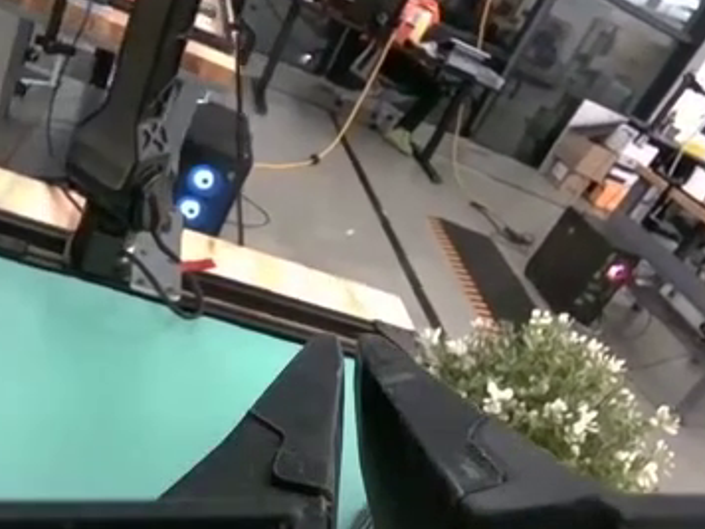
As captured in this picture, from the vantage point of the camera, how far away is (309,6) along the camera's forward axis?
4436 millimetres

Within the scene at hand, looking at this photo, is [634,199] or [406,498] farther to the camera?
[634,199]

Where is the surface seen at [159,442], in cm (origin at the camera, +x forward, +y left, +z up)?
(48.6, 14.9, -13.7)

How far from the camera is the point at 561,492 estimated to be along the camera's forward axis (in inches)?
2.36

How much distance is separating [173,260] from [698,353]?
3.418 metres

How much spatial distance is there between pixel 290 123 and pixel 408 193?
91.5 cm

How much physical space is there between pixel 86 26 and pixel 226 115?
2.915ft

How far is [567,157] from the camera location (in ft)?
17.631

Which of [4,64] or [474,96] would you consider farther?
[474,96]

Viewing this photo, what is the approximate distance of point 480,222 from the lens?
4.220 meters

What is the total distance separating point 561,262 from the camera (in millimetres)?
3714

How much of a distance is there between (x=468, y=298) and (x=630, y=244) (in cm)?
106.7

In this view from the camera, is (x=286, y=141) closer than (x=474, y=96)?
Yes

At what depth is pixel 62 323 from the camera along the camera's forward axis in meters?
0.539

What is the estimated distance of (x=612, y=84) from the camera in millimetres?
5098

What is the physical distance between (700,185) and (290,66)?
2.712 m

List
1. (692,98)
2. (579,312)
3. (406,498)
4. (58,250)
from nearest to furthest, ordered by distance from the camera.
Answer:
(406,498) < (58,250) < (579,312) < (692,98)

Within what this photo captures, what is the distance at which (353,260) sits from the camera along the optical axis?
9.688 feet

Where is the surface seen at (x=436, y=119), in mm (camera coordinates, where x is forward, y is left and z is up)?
(4913, -618, 1085)

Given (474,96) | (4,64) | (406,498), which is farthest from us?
(474,96)

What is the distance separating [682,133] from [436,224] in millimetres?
1613

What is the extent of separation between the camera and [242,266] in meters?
0.754

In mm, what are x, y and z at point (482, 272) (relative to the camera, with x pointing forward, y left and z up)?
(3494, -676, -41)
